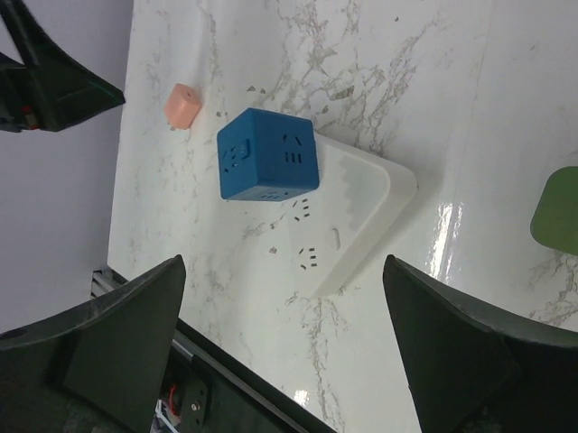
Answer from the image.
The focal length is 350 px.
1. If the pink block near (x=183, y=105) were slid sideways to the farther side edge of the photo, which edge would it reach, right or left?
Right.
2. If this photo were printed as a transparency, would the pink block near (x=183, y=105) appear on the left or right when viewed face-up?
Left.
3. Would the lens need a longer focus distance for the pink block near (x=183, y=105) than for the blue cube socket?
Yes.
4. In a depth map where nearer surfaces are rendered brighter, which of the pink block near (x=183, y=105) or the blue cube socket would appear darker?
The pink block.
